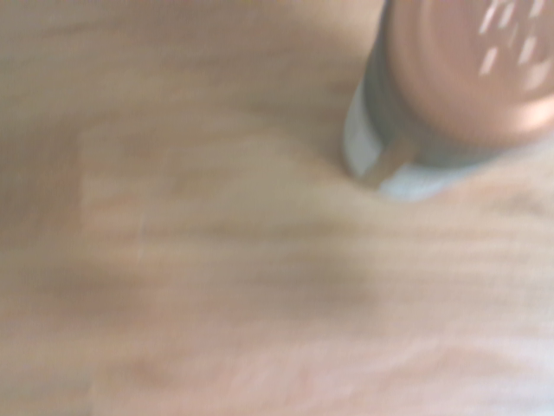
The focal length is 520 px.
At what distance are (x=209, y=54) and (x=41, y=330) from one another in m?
0.131

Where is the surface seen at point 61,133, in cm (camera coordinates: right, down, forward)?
(-8.9, -3.1, 21.8)

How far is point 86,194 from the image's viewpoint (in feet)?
0.706

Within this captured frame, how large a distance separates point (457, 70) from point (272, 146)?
108 mm

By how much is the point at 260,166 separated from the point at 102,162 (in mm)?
65

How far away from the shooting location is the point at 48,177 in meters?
0.216

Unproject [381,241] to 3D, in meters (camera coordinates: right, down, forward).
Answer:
(0.042, 0.013, 0.210)

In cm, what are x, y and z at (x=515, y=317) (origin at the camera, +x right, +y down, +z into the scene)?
(9.3, 4.2, 20.6)

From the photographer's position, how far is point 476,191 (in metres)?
0.210

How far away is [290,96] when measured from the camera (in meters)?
0.217

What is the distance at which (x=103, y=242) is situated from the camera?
0.213 meters

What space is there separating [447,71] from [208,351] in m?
0.142

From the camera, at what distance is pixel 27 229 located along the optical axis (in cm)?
21.4

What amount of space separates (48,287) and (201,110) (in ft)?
0.309

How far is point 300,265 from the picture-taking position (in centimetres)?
21.1

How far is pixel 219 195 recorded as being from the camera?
214 mm

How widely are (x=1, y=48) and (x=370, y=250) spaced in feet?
0.571

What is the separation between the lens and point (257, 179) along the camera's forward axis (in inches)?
8.43
